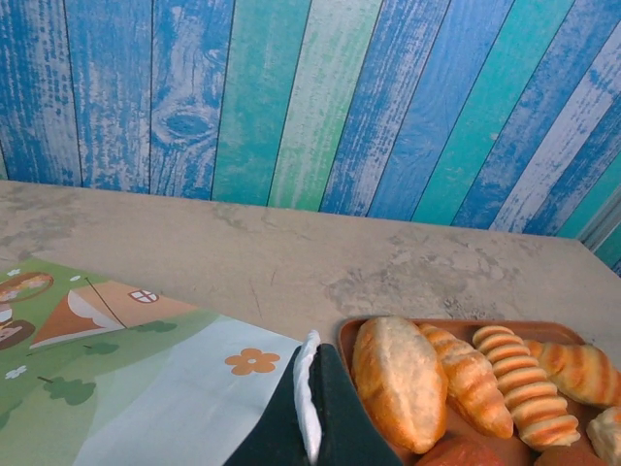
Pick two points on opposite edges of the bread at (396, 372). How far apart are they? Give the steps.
Real span: about 13.4 cm
Opposite edges: (370, 319), (432, 444)
Apparent span = sqrt((432 - 370)^2 + (444 - 319)^2) = 140 px
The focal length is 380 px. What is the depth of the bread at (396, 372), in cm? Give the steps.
Distance = focal length * real span / apparent span = 380 * 13.4 / 140 = 36.4 cm
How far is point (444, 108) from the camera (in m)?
0.614
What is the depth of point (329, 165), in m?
0.635
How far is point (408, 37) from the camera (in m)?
0.535
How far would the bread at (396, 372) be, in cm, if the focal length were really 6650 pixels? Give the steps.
Distance = focal length * real span / apparent span = 6650 * 13.4 / 140 = 636.5 cm
